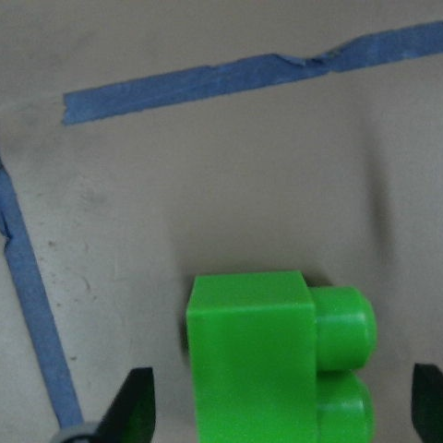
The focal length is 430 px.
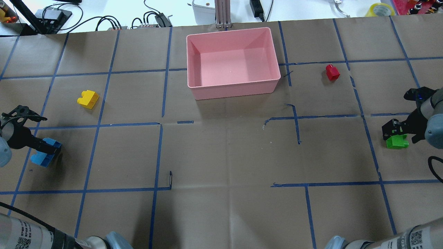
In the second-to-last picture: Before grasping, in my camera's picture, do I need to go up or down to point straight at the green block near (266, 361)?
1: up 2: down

1

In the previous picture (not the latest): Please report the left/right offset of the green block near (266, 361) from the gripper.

left by 0.7 cm

